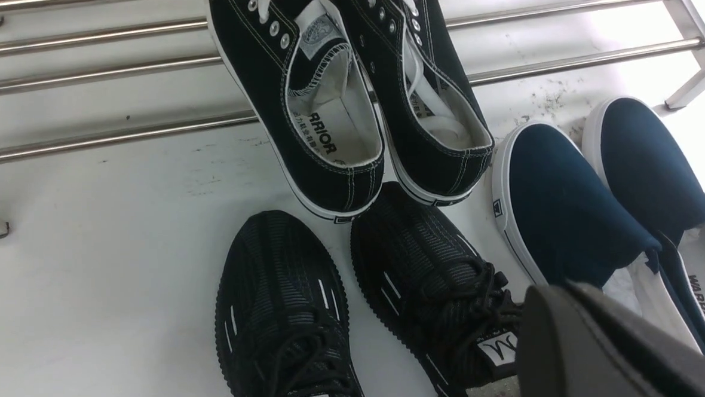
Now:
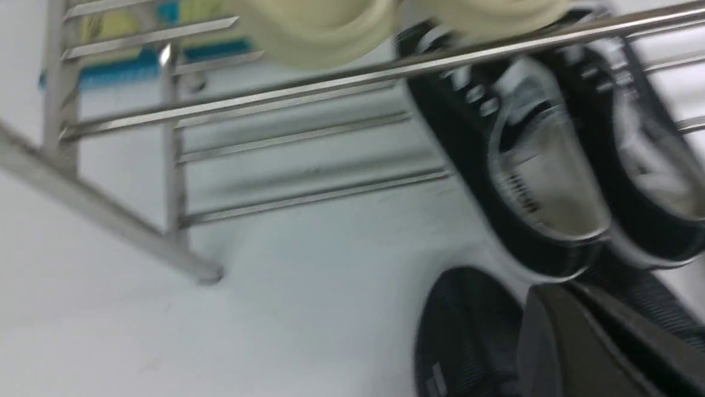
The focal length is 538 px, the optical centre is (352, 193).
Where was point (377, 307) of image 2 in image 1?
[183, 255]
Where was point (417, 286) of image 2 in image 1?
[226, 234]
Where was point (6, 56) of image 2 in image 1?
out of view
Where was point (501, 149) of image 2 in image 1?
[290, 82]
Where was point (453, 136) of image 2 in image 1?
[249, 71]
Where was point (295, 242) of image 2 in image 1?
[96, 190]
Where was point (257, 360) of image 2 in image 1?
[42, 314]
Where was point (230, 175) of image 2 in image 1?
[24, 118]
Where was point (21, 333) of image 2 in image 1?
out of view
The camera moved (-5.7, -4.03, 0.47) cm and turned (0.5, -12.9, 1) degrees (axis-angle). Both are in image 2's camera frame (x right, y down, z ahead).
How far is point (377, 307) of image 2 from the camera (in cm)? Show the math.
Match in image 1: (183, 255)
Lens distortion: small
Without the rotation = (183, 255) rotated by (-0.5, 12.9, -1) degrees = (310, 259)
Shift in x = 310 - 377 = -67 px
Pixels from centre = 310 - 352 = -42 px
Depth = (focal length * move right - pixels from centre * move ahead) / shift = (538 * (-5.7) - (-42) * 0.47) / (-67) = (-3066.6 - (-19.74)) / (-67) = -3046.86 / (-67) = 45.5 cm
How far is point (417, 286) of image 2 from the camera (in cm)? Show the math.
Match in image 1: (226, 234)
Lens distortion: small
Without the rotation = (226, 234) rotated by (-0.5, 12.9, -1) degrees = (350, 239)
Shift in x = 350 - 417 = -67 px
Pixels from centre = 350 - 352 = -2 px
Depth = (focal length * move right - pixels from centre * move ahead) / shift = (538 * (-5.7) - (-2) * 0.47) / (-67) = (-3066.6 - (-0.94)) / (-67) = -3065.66 / (-67) = 45.8 cm
